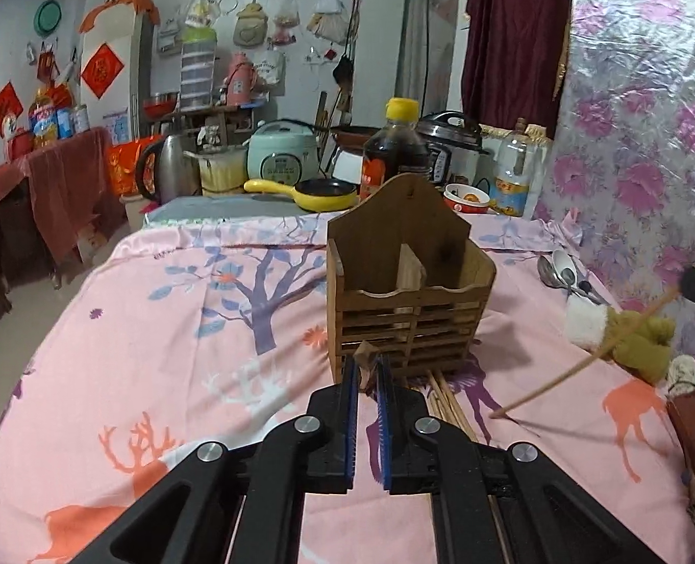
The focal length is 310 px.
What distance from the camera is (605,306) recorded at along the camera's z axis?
325mm

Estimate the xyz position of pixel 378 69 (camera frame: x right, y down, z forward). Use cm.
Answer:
(19.4, -151.2, 185.7)

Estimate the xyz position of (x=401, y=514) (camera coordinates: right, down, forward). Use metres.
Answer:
(0.039, 0.182, 0.194)

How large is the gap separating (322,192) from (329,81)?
6.048ft

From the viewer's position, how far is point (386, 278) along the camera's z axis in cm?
30.5

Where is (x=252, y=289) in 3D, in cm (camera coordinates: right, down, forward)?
(-13.4, 1.1, 43.2)

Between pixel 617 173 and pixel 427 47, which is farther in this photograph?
pixel 427 47

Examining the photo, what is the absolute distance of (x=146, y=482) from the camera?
18.4cm

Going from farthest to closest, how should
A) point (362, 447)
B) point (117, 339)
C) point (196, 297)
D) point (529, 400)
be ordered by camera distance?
point (196, 297) > point (117, 339) > point (529, 400) > point (362, 447)

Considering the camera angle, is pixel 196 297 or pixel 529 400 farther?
pixel 196 297

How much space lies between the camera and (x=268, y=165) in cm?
80.9

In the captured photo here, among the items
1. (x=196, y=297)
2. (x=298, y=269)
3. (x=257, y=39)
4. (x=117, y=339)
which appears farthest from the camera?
(x=257, y=39)

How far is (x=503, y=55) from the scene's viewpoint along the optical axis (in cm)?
73.7

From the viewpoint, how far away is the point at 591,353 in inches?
12.69

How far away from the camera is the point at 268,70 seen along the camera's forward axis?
1832mm

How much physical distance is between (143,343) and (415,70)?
2.341 meters

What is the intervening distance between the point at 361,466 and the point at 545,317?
35.2 cm

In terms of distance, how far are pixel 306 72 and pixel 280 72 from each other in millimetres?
197

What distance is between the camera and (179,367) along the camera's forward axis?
30.2cm

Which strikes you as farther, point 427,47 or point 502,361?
point 427,47

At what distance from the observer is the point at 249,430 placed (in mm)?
247

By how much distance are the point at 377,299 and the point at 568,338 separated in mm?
297

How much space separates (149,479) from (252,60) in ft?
7.937
